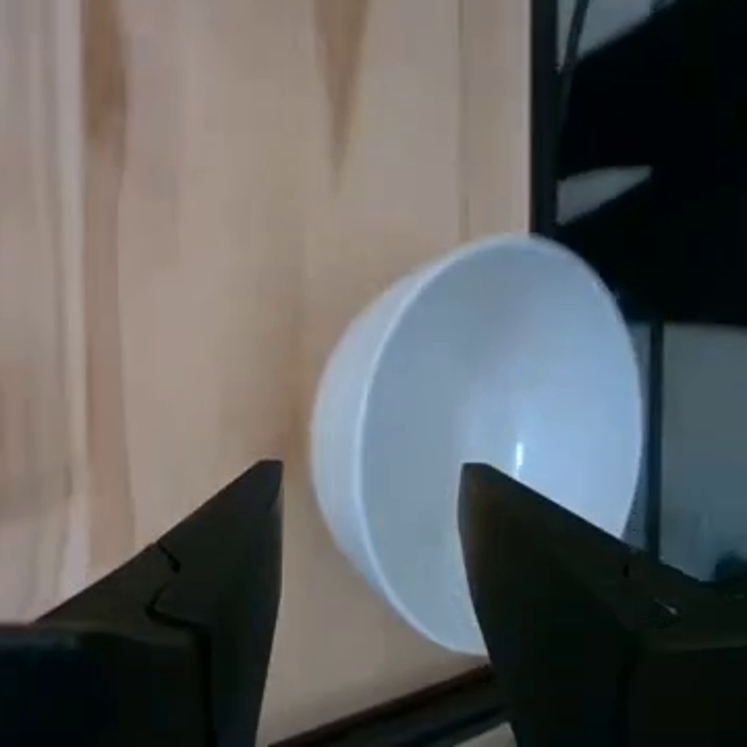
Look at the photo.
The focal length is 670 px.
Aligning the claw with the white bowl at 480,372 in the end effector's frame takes 6 cm right and 4 cm down.
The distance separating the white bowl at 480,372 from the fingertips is 20 cm.
